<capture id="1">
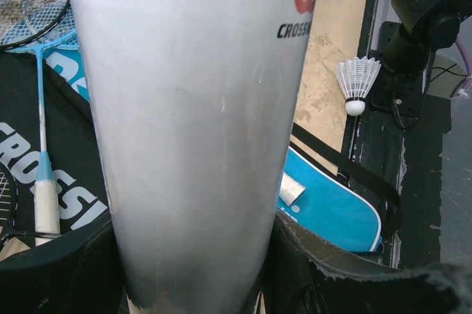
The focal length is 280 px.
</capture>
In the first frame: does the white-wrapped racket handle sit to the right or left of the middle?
Left
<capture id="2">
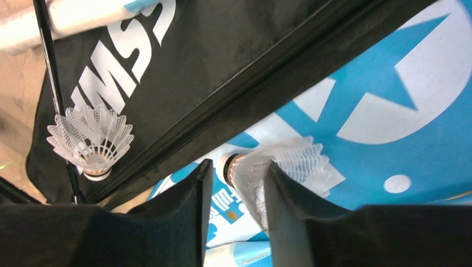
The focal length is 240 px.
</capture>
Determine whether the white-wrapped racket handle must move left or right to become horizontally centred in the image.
Right
